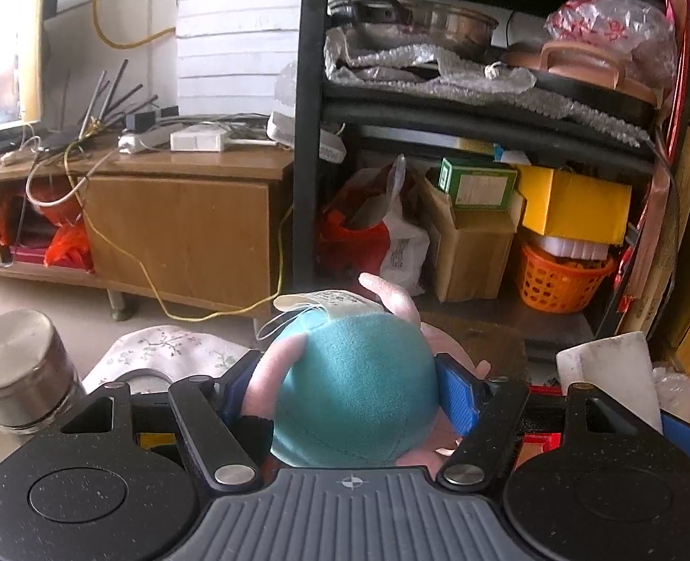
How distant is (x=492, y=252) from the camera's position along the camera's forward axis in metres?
0.668

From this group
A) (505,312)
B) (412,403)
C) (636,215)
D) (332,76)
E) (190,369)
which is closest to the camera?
(412,403)

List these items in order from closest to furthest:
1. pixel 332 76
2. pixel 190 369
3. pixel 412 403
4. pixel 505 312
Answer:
pixel 412 403
pixel 190 369
pixel 332 76
pixel 505 312

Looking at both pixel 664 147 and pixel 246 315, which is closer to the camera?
pixel 664 147

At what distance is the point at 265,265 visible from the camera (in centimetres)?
62.4

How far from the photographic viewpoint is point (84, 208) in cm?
61.5

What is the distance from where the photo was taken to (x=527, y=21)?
65.1 cm

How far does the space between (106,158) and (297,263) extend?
40.9 cm

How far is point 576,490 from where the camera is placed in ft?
0.165

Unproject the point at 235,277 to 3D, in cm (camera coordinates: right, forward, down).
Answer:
(-18.8, 64.7, -0.5)

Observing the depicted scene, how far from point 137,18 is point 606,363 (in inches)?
46.43

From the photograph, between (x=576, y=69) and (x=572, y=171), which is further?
(x=572, y=171)

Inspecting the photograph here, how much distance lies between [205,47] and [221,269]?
0.541 m

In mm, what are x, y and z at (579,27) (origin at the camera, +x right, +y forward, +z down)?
(311, 364, -335)

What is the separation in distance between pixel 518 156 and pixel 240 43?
64.8 cm

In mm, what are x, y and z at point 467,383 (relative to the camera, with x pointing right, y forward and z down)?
(36, 108, 31)

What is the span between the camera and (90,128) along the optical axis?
0.677m

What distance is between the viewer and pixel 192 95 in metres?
0.805

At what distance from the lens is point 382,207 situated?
67.3cm

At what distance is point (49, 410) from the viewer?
0.141m

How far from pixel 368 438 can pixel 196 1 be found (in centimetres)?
96.4

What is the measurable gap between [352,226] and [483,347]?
29.1 cm

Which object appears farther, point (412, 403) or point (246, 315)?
point (246, 315)
